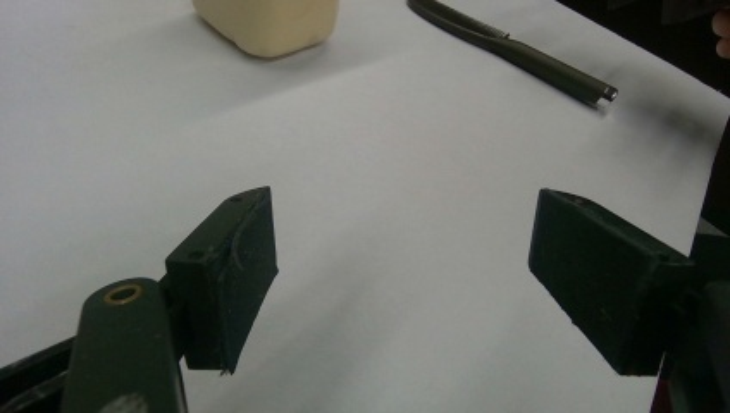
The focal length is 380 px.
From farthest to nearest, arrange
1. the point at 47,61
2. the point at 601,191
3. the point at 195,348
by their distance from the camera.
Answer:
1. the point at 601,191
2. the point at 47,61
3. the point at 195,348

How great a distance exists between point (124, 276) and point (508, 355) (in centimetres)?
16.6

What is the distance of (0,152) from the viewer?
16.5 cm

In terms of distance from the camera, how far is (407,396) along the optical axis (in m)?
0.146

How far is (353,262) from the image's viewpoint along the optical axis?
17.7 cm

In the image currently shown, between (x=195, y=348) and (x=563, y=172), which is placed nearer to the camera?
(x=195, y=348)

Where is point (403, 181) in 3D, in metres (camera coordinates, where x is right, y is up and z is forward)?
(0.022, 0.015, 0.219)

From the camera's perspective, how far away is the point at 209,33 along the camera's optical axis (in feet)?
0.848

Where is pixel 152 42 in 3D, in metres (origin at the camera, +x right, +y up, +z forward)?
(-0.136, 0.106, 0.238)

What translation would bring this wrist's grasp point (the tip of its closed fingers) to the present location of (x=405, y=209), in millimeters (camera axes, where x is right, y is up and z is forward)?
(12, 1, 95)

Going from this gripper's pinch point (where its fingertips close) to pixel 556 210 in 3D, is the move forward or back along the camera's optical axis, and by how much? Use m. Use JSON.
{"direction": "back", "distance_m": 0.019}

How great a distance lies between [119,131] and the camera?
188 millimetres

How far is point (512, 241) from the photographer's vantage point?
213mm

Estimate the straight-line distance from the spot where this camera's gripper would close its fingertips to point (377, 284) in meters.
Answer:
0.070

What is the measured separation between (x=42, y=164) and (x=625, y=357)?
8.79 inches

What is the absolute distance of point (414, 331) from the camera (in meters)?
0.163

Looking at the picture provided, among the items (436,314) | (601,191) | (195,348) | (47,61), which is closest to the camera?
(195,348)

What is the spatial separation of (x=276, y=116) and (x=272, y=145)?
0.026 metres

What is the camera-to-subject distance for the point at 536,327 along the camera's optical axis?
0.182 m

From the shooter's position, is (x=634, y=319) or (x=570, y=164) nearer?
(x=634, y=319)

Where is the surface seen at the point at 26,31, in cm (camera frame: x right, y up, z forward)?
(-19.6, 10.2, 21.6)

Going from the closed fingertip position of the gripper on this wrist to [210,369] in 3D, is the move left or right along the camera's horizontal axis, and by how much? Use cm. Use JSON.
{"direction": "left", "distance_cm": 4.0}

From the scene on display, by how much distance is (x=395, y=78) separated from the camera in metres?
0.284

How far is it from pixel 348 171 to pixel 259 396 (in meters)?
0.122

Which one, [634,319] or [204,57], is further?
[204,57]

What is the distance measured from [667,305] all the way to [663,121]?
382 millimetres

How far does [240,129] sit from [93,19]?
0.432 ft
